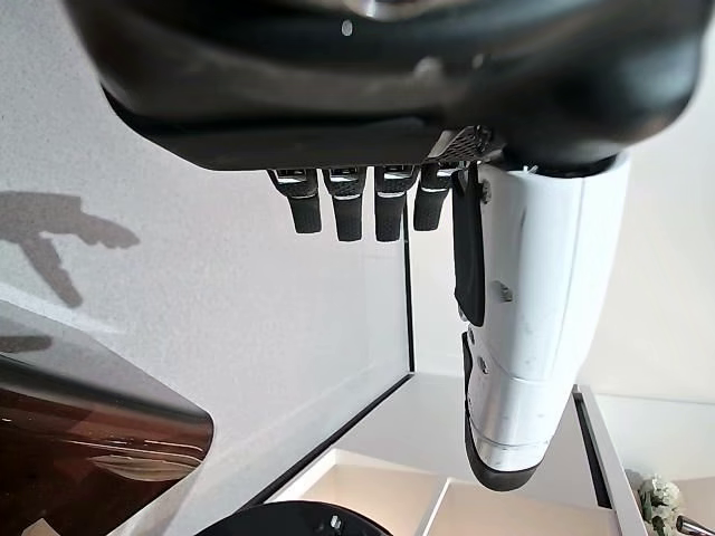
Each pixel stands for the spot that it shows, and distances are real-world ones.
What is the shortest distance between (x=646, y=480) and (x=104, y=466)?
1.345 meters

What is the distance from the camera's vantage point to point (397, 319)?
136.1 cm

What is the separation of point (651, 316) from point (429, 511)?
891mm

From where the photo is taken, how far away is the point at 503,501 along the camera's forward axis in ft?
2.150

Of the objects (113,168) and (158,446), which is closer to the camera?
(158,446)

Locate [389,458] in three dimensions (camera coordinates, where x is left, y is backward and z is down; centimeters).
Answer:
(-4.7, -79.8, 43.6)

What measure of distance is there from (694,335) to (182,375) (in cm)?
130.6

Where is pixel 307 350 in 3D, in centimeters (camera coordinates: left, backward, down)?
(14.9, -88.6, 21.7)

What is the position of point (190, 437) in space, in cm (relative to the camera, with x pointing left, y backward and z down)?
(13.6, -27.5, 13.4)

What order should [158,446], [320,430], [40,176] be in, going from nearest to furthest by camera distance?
[158,446], [40,176], [320,430]

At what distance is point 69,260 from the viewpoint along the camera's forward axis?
1.525 feet

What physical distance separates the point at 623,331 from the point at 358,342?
2.622 feet

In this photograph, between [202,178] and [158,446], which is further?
[202,178]

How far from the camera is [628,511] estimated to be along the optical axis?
1.880ft

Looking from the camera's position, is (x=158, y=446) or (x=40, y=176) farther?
(x=40, y=176)

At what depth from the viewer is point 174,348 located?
591mm

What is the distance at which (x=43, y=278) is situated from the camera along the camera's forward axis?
44.1 cm

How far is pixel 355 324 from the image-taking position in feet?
3.587

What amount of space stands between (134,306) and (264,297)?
26.5 centimetres

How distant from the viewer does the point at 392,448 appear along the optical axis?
2.768 feet

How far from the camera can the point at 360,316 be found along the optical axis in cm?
111.6

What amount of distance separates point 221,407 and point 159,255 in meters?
0.302

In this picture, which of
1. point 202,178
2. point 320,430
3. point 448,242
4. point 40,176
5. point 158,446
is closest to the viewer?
point 158,446
